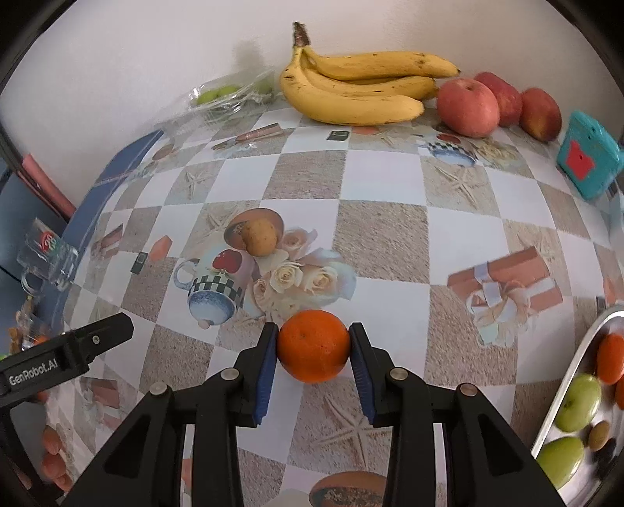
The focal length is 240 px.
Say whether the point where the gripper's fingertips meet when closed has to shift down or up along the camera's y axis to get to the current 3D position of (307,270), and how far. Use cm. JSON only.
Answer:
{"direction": "up", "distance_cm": 3.5}

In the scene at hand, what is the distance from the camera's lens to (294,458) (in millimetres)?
104

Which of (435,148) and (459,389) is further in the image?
(435,148)

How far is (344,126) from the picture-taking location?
0.225m

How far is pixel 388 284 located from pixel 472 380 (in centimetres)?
8.0

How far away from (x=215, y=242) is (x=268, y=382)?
0.441 feet

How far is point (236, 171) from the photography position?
22.3 cm

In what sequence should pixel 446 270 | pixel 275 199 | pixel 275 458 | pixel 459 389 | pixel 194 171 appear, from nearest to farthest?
pixel 459 389 → pixel 275 458 → pixel 446 270 → pixel 275 199 → pixel 194 171

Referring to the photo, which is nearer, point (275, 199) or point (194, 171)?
point (275, 199)

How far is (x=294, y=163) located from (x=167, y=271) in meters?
0.151

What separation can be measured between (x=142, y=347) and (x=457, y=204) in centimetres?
27.8

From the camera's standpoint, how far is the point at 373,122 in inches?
8.12

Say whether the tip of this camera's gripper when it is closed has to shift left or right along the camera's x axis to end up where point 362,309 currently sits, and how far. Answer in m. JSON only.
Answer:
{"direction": "right", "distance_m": 0.029}

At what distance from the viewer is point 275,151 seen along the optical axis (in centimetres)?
22.4

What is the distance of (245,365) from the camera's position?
8.6cm

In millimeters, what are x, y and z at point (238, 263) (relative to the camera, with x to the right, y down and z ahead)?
(-53, -3, 171)

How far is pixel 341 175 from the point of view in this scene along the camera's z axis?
187 mm

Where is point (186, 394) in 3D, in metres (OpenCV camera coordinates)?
(-0.046, 0.046, 0.070)

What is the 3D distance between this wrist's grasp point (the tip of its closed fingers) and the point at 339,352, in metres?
0.028

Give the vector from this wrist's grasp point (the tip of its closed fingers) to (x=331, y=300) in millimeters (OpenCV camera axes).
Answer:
(11, -17, 15)

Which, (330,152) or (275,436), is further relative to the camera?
(330,152)

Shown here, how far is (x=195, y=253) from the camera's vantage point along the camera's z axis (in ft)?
0.610

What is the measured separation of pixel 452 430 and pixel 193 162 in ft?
1.110

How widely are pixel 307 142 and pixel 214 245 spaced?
0.136 metres

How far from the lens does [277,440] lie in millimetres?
111

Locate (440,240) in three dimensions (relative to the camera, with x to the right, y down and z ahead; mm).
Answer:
(88, -19, 145)

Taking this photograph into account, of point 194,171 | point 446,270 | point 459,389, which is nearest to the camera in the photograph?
point 459,389
